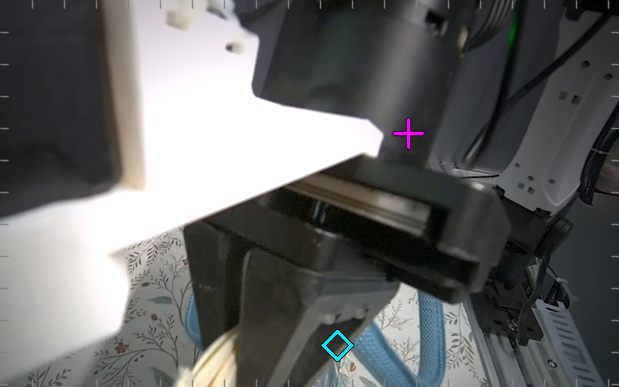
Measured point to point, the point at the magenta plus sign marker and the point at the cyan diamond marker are 6.2 centimeters apart.
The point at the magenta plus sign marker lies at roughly 9.5 centimeters from the camera.
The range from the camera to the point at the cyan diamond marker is 11.1 centimeters.
